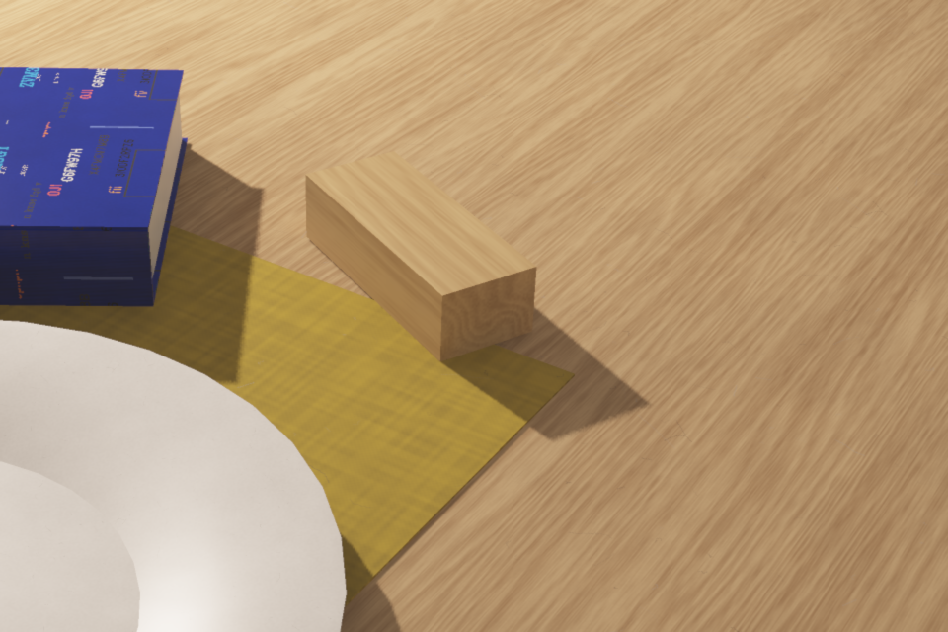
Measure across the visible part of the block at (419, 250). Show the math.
Physical size: about 4.2 cm
Edges: (374, 299), (462, 206)
Size in the image = sqrt((462 - 374)^2 + (299 - 206)^2) = 128 px
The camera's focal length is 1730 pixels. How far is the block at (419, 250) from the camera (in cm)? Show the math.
Depth = focal length * physical size / size in the image = 1730 * 4.2 / 128 = 56.8 cm
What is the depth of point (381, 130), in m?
0.674
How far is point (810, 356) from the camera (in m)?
0.554
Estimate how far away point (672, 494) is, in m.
0.492
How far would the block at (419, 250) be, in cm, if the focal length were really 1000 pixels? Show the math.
Depth = focal length * physical size / size in the image = 1000 * 4.2 / 128 = 32.8 cm
